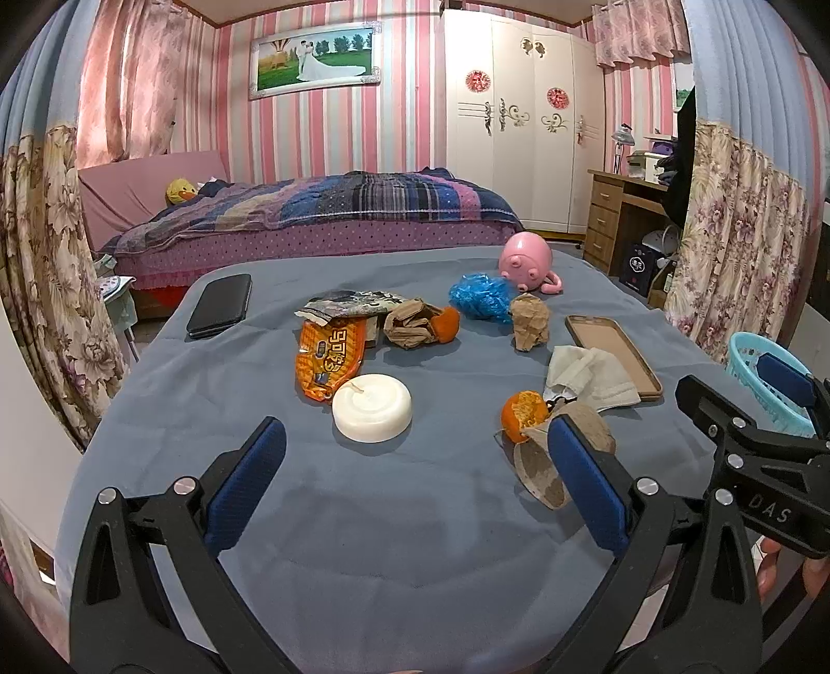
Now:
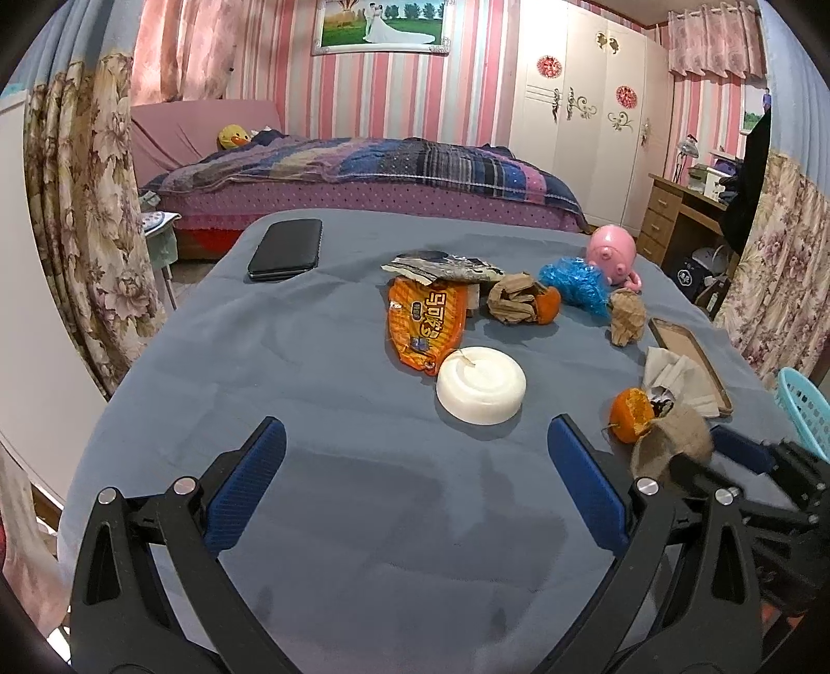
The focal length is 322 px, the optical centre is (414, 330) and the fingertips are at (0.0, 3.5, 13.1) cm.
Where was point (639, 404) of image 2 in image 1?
[531, 406]
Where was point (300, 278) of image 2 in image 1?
[229, 331]
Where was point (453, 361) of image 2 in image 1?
[345, 390]
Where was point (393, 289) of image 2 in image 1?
[303, 332]
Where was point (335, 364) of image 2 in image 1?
[254, 403]
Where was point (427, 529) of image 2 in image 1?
[318, 532]
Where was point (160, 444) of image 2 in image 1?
[123, 480]
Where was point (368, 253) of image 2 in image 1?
[286, 301]
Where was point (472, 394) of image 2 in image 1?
[359, 416]
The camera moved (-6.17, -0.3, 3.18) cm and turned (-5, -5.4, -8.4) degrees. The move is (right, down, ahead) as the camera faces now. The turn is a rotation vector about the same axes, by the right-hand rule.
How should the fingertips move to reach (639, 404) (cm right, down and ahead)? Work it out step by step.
In image 1: (531, 406)
Lens distortion: too large to triangulate
Estimated depth ≈ 17.9 cm
Right of the camera ≈ 15.7 cm
Down from the camera ≈ 5.2 cm
Offset = (right, down, depth) - fingertips = (15.7, 5.2, 17.9) - (0.0, 3.5, 13.1) = (15.7, 1.7, 4.8) cm
Between the fingers? no
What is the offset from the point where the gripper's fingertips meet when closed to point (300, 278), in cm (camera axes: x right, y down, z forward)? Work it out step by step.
In image 1: (229, 331)
Lens distortion: too large to triangulate
Estimated depth ≈ 29.9 cm
Right of the camera ≈ -11.2 cm
Down from the camera ≈ -5.1 cm
Offset = (right, down, depth) - fingertips = (-11.2, -5.1, 29.9) - (0.0, 3.5, 13.1) = (-11.2, -8.6, 16.8) cm
Between the fingers? no
